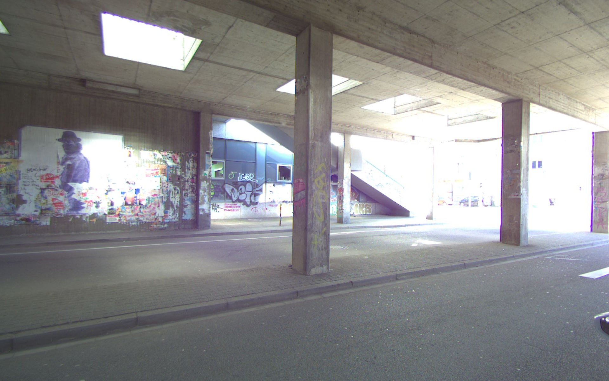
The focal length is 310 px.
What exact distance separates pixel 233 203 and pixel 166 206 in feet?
16.7

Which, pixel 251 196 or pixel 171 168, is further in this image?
pixel 251 196

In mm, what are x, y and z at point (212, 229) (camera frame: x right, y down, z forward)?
(-3549, 1334, 11741)

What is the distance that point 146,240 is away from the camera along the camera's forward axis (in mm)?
9644

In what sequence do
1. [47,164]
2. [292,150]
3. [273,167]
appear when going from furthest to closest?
1. [273,167]
2. [47,164]
3. [292,150]

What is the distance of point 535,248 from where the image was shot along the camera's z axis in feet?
27.3

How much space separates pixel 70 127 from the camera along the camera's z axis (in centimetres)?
1026

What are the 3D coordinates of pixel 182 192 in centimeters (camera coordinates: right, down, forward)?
(-481, 0, 1209)

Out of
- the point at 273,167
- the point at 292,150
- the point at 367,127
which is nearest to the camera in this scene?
the point at 292,150

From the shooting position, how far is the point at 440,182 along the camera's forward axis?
182ft

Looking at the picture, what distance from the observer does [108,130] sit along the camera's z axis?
1080cm

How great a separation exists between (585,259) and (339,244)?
588 cm

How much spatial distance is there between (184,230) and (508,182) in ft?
35.4

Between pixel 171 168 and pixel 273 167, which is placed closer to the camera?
pixel 171 168

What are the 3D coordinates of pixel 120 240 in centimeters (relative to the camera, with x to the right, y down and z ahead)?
(-570, 139, 954)

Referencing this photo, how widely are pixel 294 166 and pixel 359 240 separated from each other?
5.07m

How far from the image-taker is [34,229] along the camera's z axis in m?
9.81

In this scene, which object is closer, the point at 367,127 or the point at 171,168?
the point at 171,168

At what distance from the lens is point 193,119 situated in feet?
40.3

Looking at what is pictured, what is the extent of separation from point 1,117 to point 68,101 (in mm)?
1739

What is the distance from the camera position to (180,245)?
8.70m

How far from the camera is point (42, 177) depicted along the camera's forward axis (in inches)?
390

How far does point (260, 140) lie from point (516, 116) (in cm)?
1206
